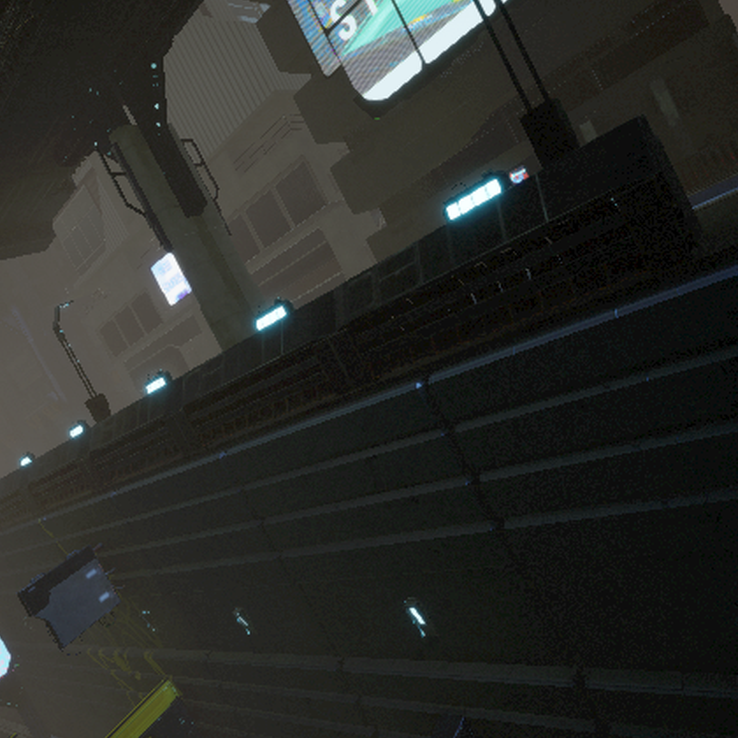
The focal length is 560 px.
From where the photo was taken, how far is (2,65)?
45.1ft

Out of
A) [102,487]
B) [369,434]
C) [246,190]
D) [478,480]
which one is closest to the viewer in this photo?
[478,480]

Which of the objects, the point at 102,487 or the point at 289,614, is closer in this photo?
the point at 289,614

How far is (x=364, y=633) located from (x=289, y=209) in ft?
69.7

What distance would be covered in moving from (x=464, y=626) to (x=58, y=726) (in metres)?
30.4

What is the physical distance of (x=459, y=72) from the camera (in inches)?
698

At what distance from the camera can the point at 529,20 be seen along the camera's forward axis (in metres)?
16.3

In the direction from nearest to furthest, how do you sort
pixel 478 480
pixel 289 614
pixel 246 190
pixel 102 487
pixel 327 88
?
pixel 478 480
pixel 289 614
pixel 102 487
pixel 327 88
pixel 246 190

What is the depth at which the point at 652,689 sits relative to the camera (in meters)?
9.67

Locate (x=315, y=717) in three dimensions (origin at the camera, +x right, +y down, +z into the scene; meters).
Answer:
(-1.53, 9.40, 15.31)

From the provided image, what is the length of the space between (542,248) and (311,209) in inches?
824

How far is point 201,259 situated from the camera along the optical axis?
52.8 ft

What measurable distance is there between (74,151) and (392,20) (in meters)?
11.2

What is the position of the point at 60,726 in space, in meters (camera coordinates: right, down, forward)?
(-17.04, 19.62, 29.88)

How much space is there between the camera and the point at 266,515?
1358 cm

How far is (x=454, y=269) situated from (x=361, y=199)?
12.7m

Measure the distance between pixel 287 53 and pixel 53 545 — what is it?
20598mm

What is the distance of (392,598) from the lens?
1232cm

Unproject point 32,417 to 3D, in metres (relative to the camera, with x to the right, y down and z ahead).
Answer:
(-30.95, 4.42, 48.97)

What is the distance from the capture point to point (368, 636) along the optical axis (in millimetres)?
13238

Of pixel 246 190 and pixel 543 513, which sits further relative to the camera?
pixel 246 190

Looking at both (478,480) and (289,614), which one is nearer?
(478,480)

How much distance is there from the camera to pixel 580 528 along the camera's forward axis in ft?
30.2
